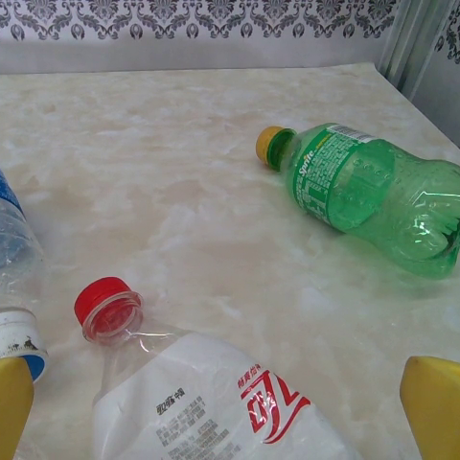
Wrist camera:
To face the yellow cap at <267, 134> head-on, the hand should translate 40 millimetres right and 15 millimetres up.
Counting only the direction the gripper points, the yellow cap at <267, 134> is ahead of the jaw tips by 224 millimetres.
To line the gripper up with the green bottle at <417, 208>, it needs to move 106 millimetres right.
The fingertips would come level with the green bottle after a forward move of 115 millimetres.
